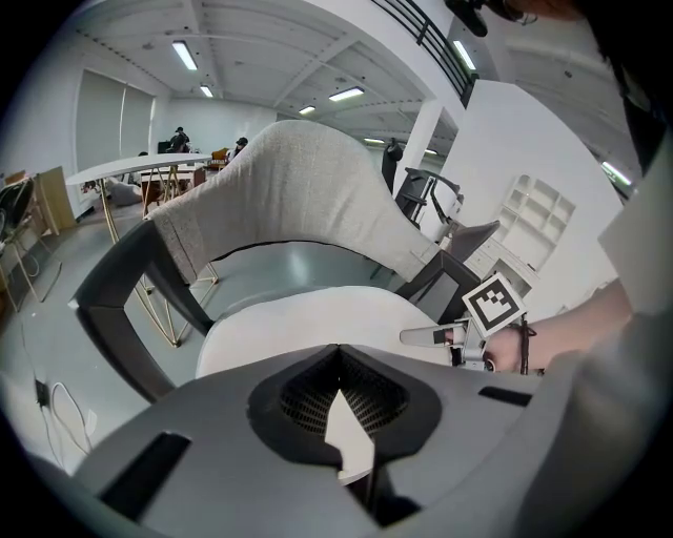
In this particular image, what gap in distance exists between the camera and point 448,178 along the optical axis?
2.35 meters

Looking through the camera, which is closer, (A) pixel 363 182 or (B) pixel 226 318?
(B) pixel 226 318

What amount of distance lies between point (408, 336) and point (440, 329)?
0.191ft

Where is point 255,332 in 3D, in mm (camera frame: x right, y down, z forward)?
(-141, 111, 245)

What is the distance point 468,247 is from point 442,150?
496.0 cm

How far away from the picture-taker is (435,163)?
3.88 metres

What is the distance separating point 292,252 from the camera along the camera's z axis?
125.7 cm

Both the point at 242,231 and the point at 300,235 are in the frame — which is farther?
the point at 300,235

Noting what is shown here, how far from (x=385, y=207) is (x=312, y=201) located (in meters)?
0.17

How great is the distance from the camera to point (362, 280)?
1256mm

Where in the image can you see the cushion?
(317,325)

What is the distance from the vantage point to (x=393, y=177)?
144.3 cm

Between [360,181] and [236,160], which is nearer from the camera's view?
[236,160]

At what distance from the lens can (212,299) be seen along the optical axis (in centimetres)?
69.2

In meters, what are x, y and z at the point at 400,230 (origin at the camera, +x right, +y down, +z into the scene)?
(0.147, -0.088, 0.349)

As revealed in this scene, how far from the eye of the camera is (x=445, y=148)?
10.871 ft

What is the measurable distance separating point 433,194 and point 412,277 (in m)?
1.77

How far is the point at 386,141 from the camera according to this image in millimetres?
4497
